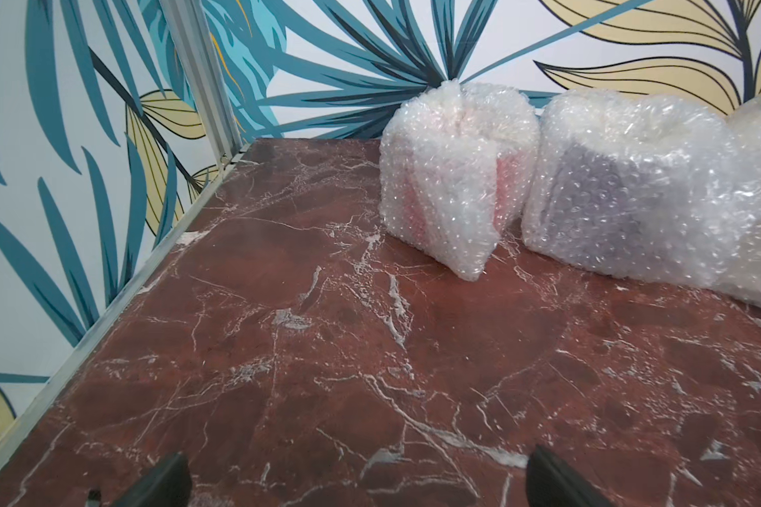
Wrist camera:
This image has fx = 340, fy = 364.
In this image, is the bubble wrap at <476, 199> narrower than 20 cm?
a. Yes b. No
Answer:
a
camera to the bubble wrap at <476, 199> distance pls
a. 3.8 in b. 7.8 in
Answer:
b
